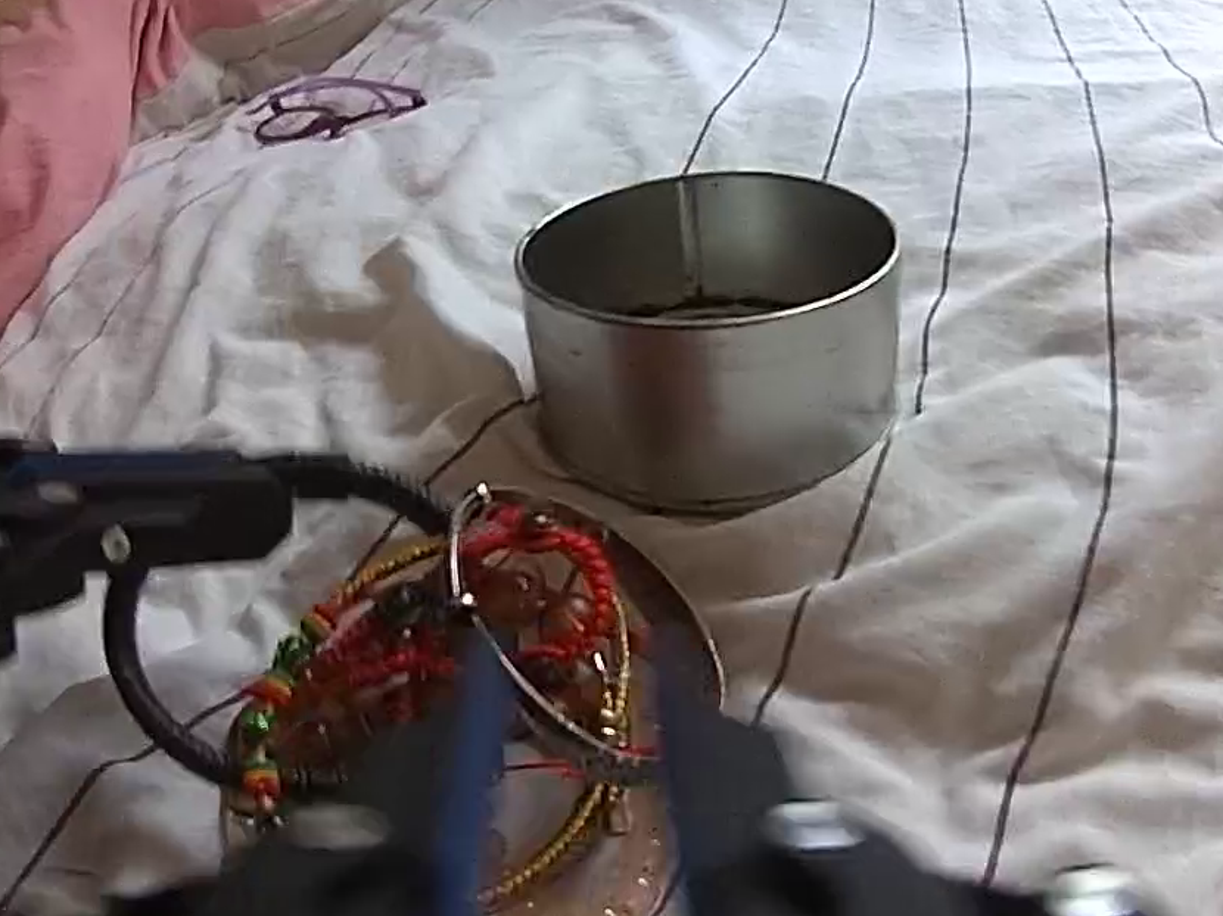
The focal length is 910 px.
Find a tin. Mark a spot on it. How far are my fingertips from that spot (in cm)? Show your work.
Where the fingertips would meet: at (584, 688), depth ≈ 12.9 cm
Tin: at (713, 335), depth ≈ 18.6 cm
Forward = object depth − fingertip depth = 18.6 − 12.9 = 5.7 cm
Right of the fingertips ≈ 2.7 cm
Down from the fingertips ≈ -5.8 cm
Total distance = √(forward² + right² + down²) = √(5.7² + 2.7² + (-5.8)²) = 8.6 cm
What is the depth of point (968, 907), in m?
0.07
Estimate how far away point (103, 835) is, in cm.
14.8
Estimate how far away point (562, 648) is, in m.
0.15
